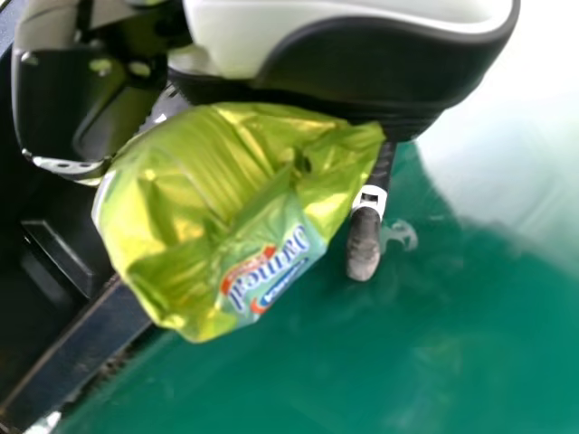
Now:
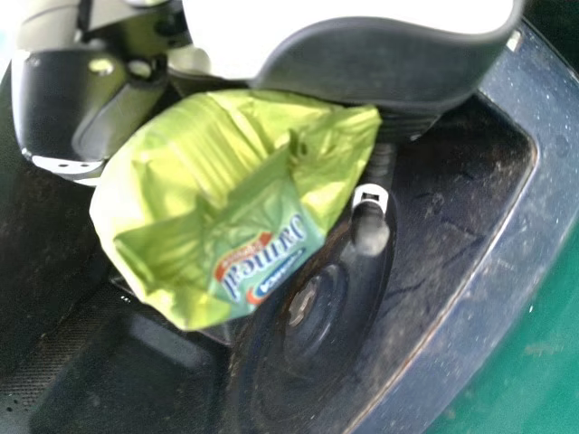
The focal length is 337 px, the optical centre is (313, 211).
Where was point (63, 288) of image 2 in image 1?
out of view
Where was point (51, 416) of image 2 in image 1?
out of view
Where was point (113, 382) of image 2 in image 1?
out of view
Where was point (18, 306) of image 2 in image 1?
out of view
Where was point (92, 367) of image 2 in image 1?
out of view
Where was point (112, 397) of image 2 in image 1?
out of view
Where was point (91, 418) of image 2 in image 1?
out of view
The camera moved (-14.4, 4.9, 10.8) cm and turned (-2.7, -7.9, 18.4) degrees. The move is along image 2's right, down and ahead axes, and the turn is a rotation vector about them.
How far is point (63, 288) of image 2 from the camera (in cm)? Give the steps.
Same point in image 1: out of view, so can't triangulate
Estimated depth ≈ 26.3 cm
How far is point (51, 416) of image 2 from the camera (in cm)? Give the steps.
Same point in image 1: out of view, so can't triangulate
Estimated depth ≈ 18.0 cm
